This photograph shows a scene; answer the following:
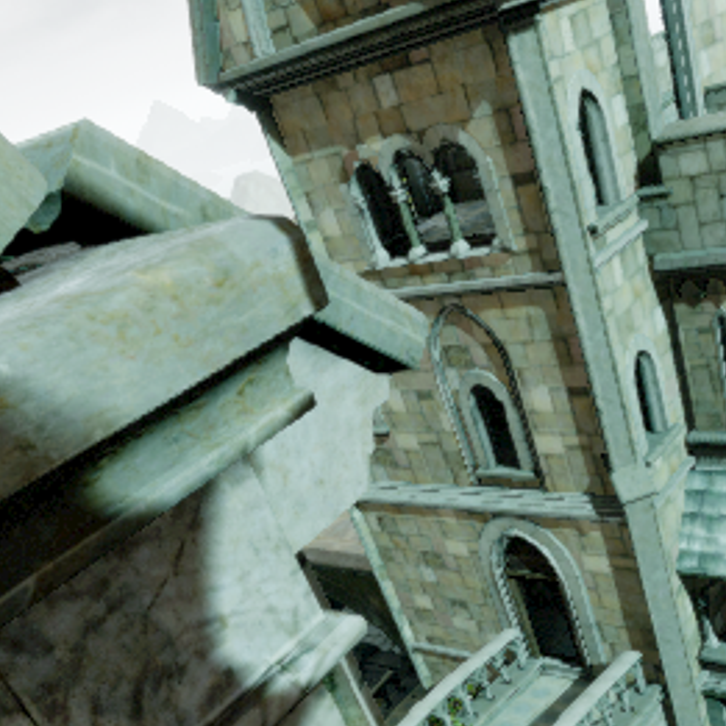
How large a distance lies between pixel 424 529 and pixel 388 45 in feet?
31.9

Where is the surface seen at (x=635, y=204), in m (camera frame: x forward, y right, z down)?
(15.82, 4.78, -2.64)

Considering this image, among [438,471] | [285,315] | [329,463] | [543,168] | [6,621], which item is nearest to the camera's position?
[6,621]

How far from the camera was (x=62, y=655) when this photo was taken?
4.15ft

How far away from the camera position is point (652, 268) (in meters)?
16.5

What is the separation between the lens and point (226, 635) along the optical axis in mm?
1453

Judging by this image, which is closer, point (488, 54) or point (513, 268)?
point (488, 54)

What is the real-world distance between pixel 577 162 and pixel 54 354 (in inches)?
568

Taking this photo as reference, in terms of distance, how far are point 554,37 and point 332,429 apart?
13602 mm

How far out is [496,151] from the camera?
14841mm

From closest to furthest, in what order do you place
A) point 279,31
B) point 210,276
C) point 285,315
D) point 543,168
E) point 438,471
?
point 210,276 → point 285,315 → point 543,168 → point 279,31 → point 438,471

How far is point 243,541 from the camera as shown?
149 cm

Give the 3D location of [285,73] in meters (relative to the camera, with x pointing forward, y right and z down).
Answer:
(16.62, -1.12, -4.56)

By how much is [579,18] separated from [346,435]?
14.3m

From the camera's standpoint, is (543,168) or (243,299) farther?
(543,168)

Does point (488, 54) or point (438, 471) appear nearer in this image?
point (488, 54)

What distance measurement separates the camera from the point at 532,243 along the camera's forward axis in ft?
49.5

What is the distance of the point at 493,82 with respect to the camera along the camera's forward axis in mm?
14397

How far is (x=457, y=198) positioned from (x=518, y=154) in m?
8.58

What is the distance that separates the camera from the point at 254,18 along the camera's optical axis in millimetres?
16607

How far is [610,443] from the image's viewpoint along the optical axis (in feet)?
50.7

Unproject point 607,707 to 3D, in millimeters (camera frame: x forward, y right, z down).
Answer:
(15936, 4743, 6667)

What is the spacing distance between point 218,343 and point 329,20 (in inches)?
611
